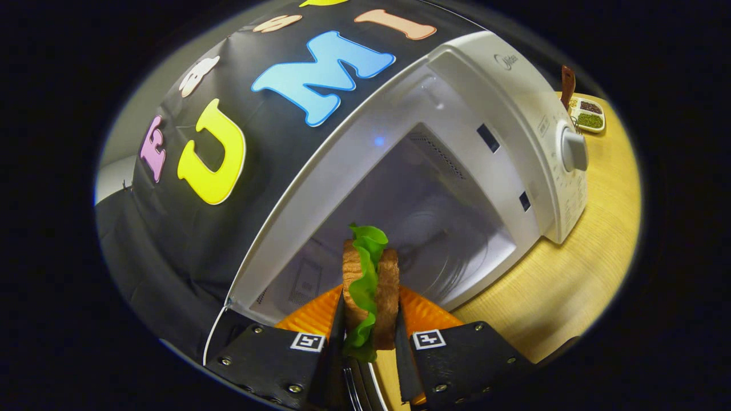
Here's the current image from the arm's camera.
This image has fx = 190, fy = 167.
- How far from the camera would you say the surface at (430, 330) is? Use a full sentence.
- The surface at (430, 330) appears at a camera distance of 7.1 centimeters.
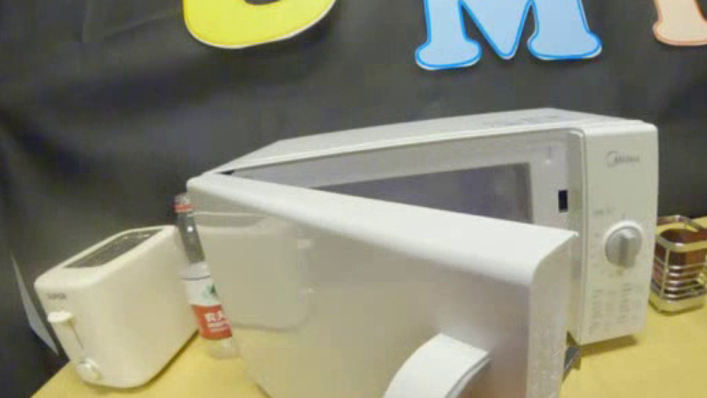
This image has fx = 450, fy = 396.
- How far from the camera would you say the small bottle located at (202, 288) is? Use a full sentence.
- The small bottle located at (202, 288) appears at a camera distance of 53.0 centimeters.
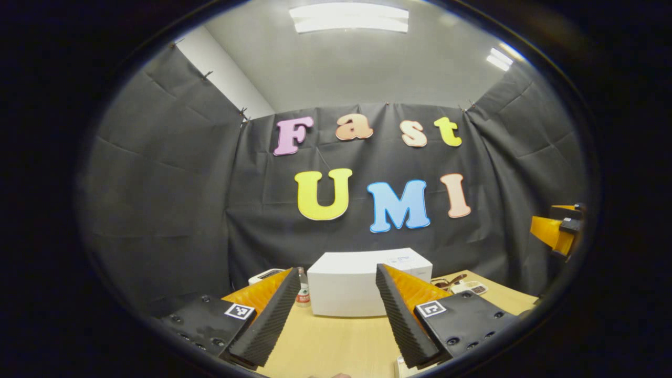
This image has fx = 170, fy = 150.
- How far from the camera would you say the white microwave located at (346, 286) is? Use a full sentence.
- The white microwave located at (346, 286) appears at a camera distance of 48.9 centimeters.
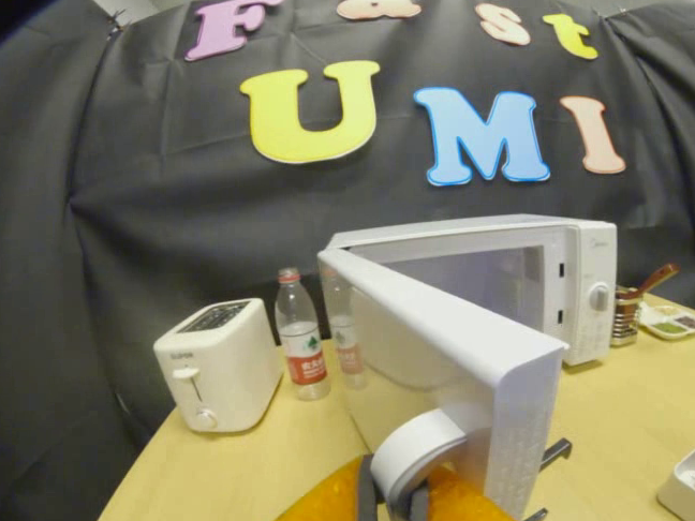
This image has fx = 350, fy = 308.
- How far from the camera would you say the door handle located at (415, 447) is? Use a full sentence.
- The door handle located at (415, 447) appears at a camera distance of 10.4 centimeters.
